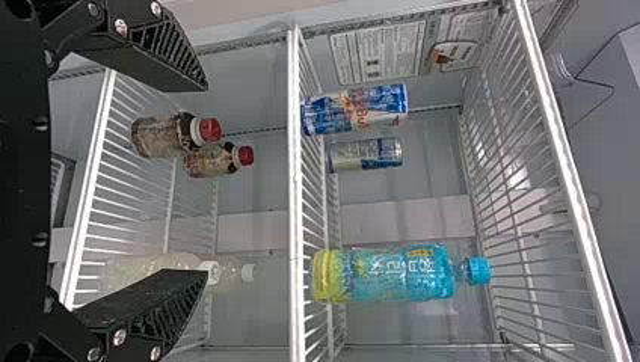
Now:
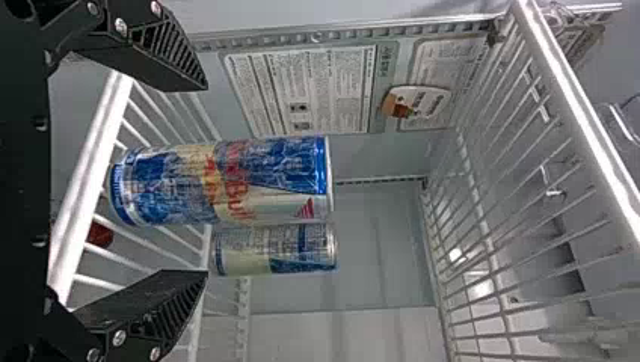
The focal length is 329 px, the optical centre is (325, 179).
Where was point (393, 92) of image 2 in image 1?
[436, 47]
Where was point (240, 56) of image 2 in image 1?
[341, 35]
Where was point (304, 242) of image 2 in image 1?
[381, 149]
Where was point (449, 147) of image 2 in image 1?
[476, 80]
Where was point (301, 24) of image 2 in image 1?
[380, 14]
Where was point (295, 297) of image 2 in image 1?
[369, 194]
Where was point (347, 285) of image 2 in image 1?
[405, 184]
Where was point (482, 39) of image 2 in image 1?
[495, 10]
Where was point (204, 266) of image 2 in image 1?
[323, 167]
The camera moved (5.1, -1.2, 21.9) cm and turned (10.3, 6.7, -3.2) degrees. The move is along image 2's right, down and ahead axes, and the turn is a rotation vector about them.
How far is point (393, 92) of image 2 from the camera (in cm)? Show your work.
Match in image 1: (436, 47)
Lens distortion: small
Without the rotation = (436, 47) rotated by (-10.3, -6.7, 3.2) degrees = (395, 119)
Disparity in y = 119 - 92 = 27 px
Pixels from centre = 119 - 179 = -60 px
Depth = (focal length * move down - pixels from centre * move ahead) / disparity = (329 * (-1.2) - (-60) * 21.9) / 27 = (-394.8 - (-1314)) / 27 = 919.2 / 27 = 34.0 cm
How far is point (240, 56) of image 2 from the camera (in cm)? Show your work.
Match in image 1: (341, 35)
Lens distortion: small
Without the rotation = (341, 35) rotated by (-10.3, -6.7, 3.2) degrees = (309, 101)
Disparity in x = 309 - 240 = 69 px
Pixels from centre = 309 - 325 = -16 px
Depth = (focal length * move right - pixels from centre * move ahead) / disparity = (329 * 5.1 - (-16) * 21.9) / 69 = (1677.9 - (-350.4)) / 69 = 2028.3 / 69 = 29.4 cm
